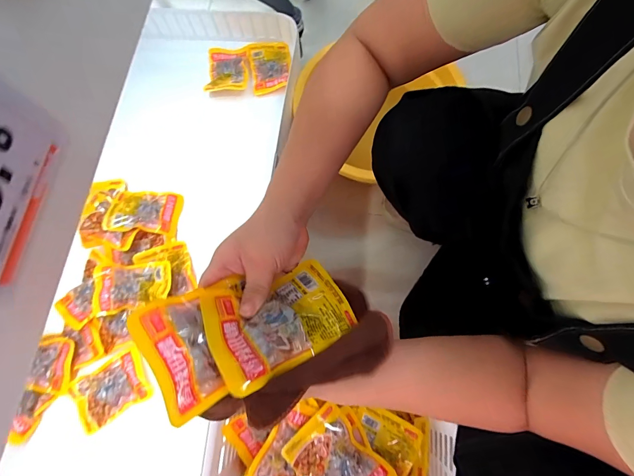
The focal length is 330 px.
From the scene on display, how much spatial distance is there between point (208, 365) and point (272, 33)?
652mm

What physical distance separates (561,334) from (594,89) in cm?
17.0

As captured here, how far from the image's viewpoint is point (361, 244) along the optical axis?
2.191 feet

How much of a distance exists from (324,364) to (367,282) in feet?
1.31

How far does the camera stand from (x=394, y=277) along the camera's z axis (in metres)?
0.65

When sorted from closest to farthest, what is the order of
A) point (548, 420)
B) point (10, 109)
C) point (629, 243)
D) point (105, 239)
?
point (10, 109), point (629, 243), point (548, 420), point (105, 239)

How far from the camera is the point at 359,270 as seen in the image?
645 millimetres

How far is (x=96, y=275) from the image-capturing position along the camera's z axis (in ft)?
1.69

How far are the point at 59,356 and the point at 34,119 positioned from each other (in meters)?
0.48

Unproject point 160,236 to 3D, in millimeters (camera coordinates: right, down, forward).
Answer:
(-269, -2, 564)

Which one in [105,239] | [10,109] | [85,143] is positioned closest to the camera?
[10,109]

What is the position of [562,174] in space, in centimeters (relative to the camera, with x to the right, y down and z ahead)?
(16.6, -4.3, 22.2)

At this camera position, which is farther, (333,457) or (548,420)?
(333,457)

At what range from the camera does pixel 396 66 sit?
12.60 inches

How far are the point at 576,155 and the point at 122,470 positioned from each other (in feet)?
2.62

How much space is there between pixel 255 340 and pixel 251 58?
1.952 ft

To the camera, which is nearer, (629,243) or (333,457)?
(629,243)

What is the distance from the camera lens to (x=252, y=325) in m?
0.26

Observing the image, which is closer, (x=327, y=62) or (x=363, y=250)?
(x=327, y=62)

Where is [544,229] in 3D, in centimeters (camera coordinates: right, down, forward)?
(16.8, -0.7, 24.2)

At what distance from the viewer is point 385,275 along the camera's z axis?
648mm

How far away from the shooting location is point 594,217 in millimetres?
204

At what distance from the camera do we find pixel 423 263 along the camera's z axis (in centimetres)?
66.4
